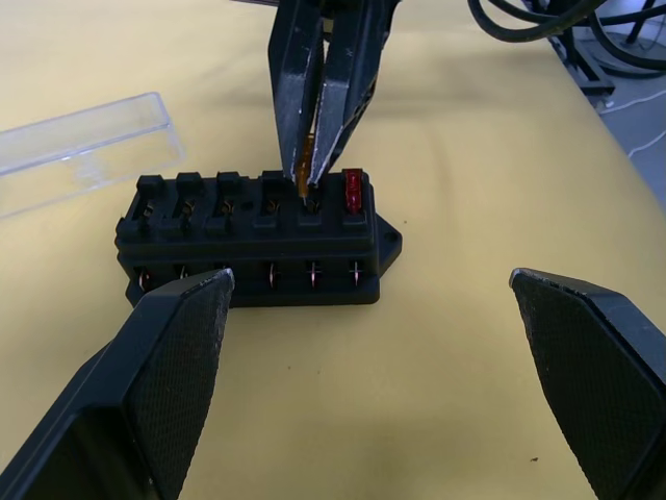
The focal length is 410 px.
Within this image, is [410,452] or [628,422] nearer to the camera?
[628,422]

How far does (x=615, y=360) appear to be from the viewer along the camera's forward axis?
6.6cm

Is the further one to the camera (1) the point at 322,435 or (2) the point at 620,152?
(2) the point at 620,152

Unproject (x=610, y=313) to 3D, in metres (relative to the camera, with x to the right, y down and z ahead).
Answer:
(0.048, 0.011, 0.070)

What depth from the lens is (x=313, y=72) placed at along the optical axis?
12.8 cm

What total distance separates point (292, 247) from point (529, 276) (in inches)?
2.89

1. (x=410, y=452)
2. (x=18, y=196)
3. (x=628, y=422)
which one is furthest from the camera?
(x=18, y=196)

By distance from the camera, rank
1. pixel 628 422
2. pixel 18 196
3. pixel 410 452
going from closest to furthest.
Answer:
pixel 628 422 → pixel 410 452 → pixel 18 196

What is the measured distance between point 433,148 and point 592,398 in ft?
0.518

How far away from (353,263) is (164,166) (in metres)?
0.123

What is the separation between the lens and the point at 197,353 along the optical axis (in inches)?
3.14

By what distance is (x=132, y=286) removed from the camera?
155 mm

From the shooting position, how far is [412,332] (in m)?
0.142

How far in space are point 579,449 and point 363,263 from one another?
0.081m

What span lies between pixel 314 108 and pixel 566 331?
0.096 meters

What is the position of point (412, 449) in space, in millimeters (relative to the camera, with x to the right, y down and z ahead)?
(23, 56, 114)

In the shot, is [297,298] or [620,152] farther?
[620,152]

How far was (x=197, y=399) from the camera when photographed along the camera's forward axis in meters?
0.079

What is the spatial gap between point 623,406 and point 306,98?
0.359 feet

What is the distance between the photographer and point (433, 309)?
14.7 centimetres

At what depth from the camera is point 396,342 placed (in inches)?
5.53

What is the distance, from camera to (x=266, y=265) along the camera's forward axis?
5.70 inches

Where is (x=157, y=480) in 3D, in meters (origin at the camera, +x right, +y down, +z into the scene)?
(-0.027, 0.036, 0.063)
